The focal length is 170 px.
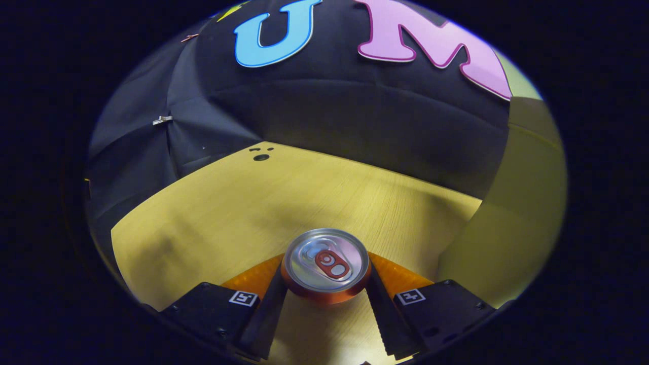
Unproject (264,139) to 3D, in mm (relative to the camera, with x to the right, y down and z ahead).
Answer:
(-247, -227, 613)

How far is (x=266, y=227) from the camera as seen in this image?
0.26 metres

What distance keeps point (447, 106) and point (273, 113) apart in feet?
1.63

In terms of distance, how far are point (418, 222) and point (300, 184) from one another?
27.3 cm

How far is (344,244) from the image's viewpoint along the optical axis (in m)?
0.10

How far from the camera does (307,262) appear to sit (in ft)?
0.29

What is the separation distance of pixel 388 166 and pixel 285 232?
0.35 metres

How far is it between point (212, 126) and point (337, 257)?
2.467ft

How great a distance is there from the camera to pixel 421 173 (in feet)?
1.32

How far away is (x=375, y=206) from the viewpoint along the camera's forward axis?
12.43 inches

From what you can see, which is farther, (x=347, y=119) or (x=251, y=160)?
(x=251, y=160)

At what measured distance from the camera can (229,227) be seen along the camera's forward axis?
24.9 cm

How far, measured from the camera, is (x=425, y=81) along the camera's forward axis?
207mm

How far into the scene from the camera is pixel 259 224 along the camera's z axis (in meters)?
0.26

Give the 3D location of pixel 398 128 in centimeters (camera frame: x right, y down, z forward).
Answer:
(17.1, -15.9, 33.0)

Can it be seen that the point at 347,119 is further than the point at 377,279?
Yes

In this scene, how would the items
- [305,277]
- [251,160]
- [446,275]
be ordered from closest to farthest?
[305,277] < [446,275] < [251,160]

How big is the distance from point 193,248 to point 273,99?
1.595 feet

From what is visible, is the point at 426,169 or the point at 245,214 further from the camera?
the point at 426,169

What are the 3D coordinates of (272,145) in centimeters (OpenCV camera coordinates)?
(-20.9, -19.2, 60.8)

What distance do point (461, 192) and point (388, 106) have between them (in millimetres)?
360

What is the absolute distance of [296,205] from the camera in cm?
31.4

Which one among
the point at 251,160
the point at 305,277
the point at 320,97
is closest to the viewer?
the point at 305,277
